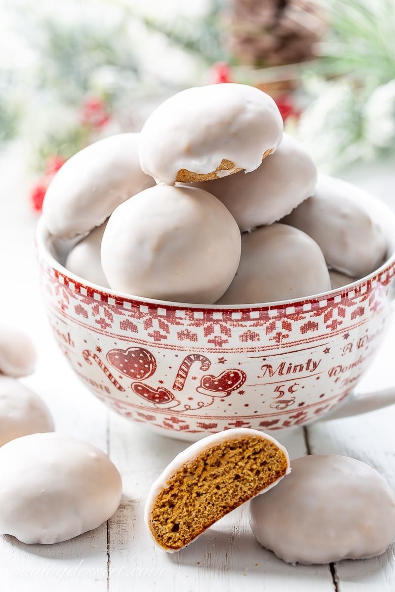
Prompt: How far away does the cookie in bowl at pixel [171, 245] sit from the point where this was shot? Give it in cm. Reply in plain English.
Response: The depth at the cookie in bowl at pixel [171, 245] is 42.2 centimetres.

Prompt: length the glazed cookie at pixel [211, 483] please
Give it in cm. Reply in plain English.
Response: Taking its longest dimension, the glazed cookie at pixel [211, 483] measures about 5.6 centimetres.

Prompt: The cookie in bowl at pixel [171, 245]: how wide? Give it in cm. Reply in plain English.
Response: From the image, the width of the cookie in bowl at pixel [171, 245] is estimated at 5.2 centimetres.

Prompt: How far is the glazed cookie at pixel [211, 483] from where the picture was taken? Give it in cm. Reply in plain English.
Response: The glazed cookie at pixel [211, 483] has a depth from the camera of 42.3 centimetres.

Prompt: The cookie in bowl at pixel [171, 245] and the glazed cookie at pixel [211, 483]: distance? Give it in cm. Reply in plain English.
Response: A straight line from the cookie in bowl at pixel [171, 245] to the glazed cookie at pixel [211, 483] would be 8.9 centimetres long.

